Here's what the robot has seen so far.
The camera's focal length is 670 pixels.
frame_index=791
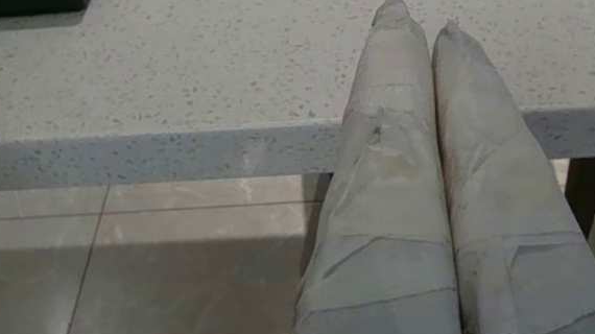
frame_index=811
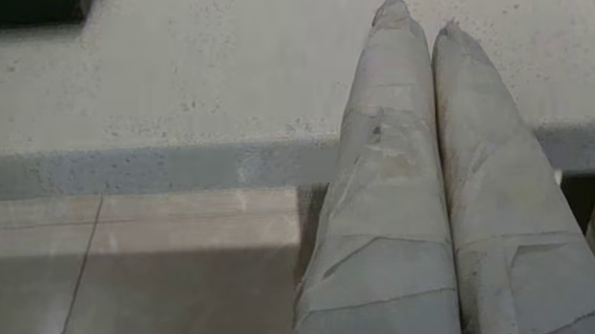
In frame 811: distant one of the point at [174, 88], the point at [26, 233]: the point at [26, 233]
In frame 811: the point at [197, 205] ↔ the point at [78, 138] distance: 43.5 inches
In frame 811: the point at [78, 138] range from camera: 13.7 inches
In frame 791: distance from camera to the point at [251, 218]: 54.9 inches
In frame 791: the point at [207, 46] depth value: 14.5 inches
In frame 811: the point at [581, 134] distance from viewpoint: 12.5 inches
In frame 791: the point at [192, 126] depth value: 13.0 inches
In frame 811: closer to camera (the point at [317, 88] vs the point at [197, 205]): the point at [317, 88]
